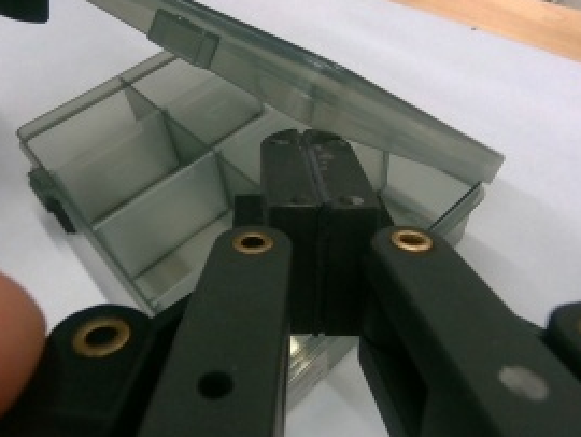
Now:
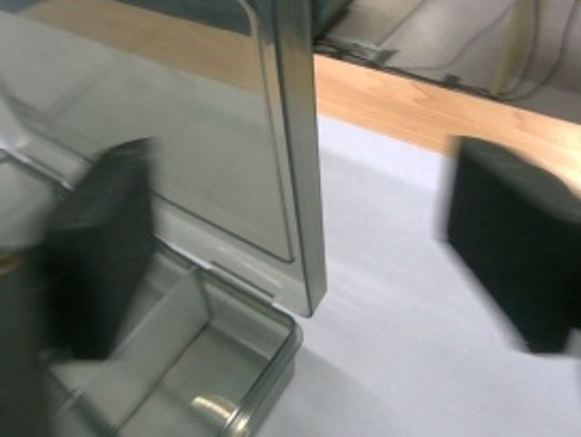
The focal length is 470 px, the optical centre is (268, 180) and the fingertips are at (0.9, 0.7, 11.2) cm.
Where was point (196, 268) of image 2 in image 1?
[386, 141]
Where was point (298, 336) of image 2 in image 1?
[480, 192]
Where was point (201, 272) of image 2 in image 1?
[390, 143]
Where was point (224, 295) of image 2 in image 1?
[407, 163]
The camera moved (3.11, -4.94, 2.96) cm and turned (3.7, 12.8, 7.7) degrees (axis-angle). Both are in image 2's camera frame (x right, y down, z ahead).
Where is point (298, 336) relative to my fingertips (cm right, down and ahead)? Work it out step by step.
In image 1: (480, 192)
Lens distortion: small
Corrected for the turn = (480, 192) rotated by (-3.7, -12.8, -7.7) degrees = (366, 201)
Shift in y = 201 − 336 = -135 px
Pixels from centre = 201 − 180 = 21 px
Depth = (focal length × move down − pixels from centre × move ahead) ÷ shift = (470 × (-4.94) − 21 × 2.96) ÷ (-135) = (-2321.8 − 62.16) ÷ (-135) = -2383.96 ÷ (-135) = 17.7 cm
Right of the camera = (x − centre x) × depth ÷ focal length = (298 − 268) × 17.7 ÷ 470 = 1.1 cm
Down from the camera = (y − centre y) × depth ÷ focal length = (336 − 180) × 17.7 ÷ 470 = 5.9 cm
From the fingertips = (right, down, depth) − fingertips = (1.1, 5.9, 17.7) − (0.9, 0.7, 11.2) = (0.2, 5.2, 6.5) cm
Would the fingertips close on that exact spot? no
